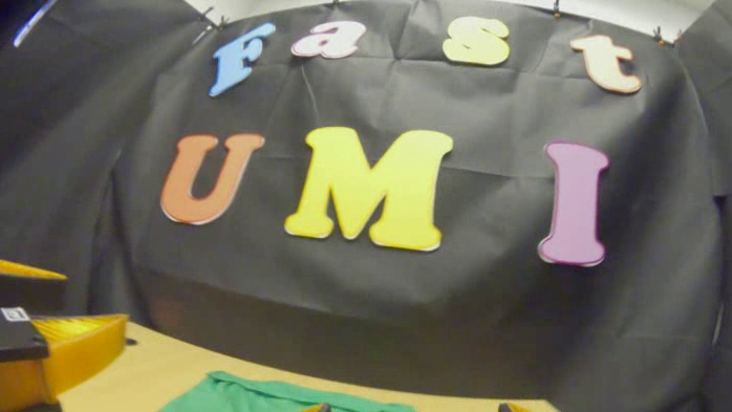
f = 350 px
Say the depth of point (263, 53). 100.9 centimetres
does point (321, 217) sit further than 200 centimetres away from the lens No
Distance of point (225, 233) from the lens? 76.8 centimetres
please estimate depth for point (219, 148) 88.7 centimetres
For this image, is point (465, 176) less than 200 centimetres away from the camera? Yes
